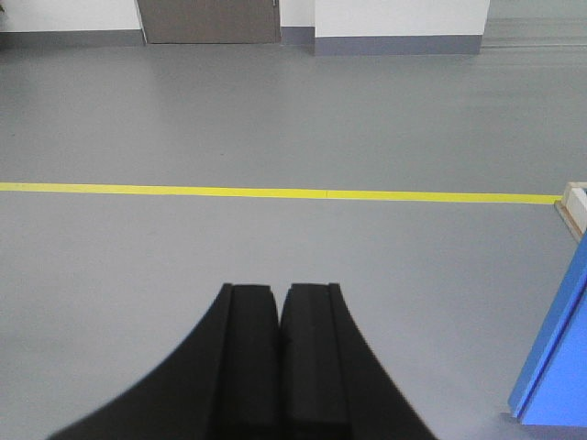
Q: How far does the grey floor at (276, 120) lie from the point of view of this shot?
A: around 2.13 m
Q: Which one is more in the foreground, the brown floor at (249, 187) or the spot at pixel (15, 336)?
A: not in frame
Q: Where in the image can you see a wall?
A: (394, 16)
